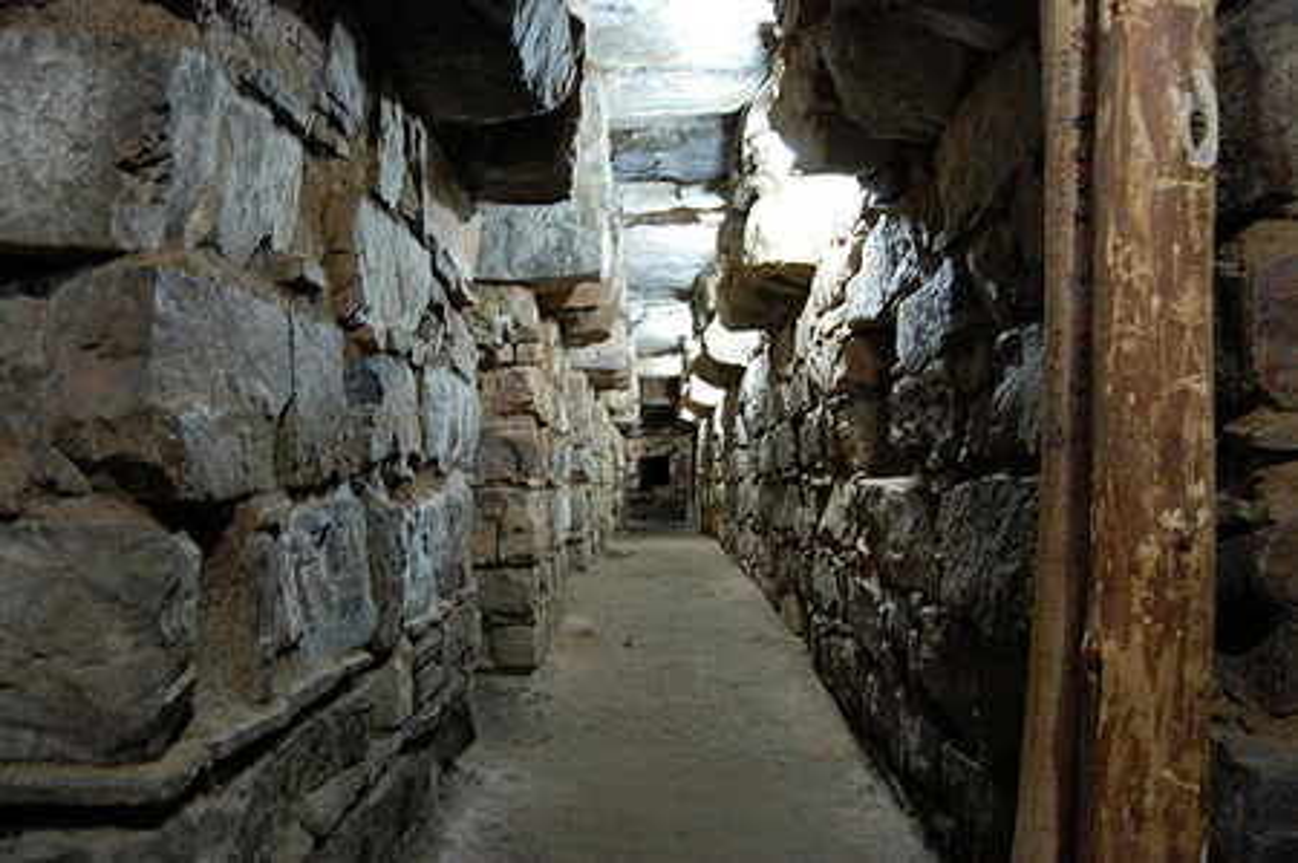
Compute the depth of the limestone block located at (x=174, y=382) in camera coordinates. about 1180 mm
